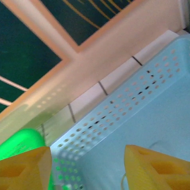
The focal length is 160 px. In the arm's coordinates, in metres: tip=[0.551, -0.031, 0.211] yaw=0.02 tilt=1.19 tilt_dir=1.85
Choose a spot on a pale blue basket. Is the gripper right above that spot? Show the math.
Pale blue basket: pixel (162, 119)
Going straight down, the gripper lands at: (160, 188)
Gap right in the image ≈ 0.033 m
Gap up in the image ≈ 0.098 m
Image right, in the arm's axes = (cos(yaw), sin(yaw)) = (cos(0.02), sin(0.02)) = (1.000, 0.020)
Image up, in the arm's axes = (-sin(yaw), cos(yaw)) = (-0.020, 1.000)
Move = gap right × image right + gap up × image up = 0.033 × (1.000, 0.020) + 0.098 × (-0.020, 1.000) = (0.031, 0.099) m
Target = tip + move = (0.551, -0.031) + (0.031, 0.099) = (0.582, 0.068) m
Length of the move = √(0.031² + 0.099²) = 0.104 m
Lined up (within 0.02 m)? 0.104 ≥ 0.02, so no
